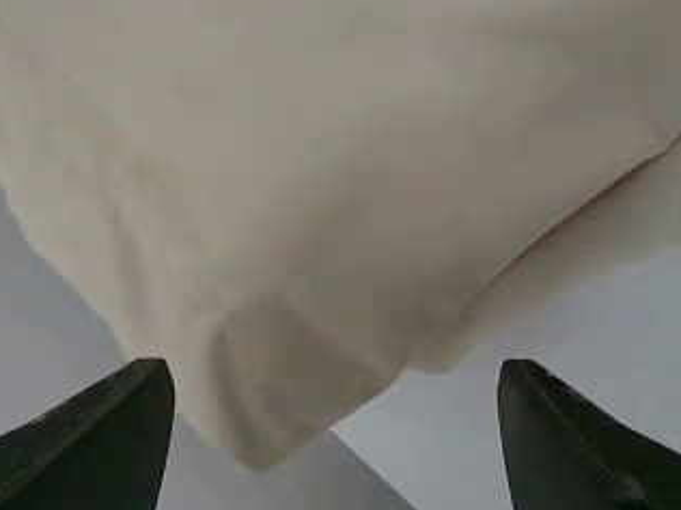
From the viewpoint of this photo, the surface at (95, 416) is 11.3 cm away.
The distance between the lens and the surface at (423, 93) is 16.0 cm.
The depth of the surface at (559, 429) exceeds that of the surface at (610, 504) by 2.3 cm.
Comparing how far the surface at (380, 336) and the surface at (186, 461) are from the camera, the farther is the surface at (186, 461).
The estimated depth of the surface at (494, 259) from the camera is 16.8 cm.
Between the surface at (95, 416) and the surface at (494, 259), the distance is 8.7 cm.
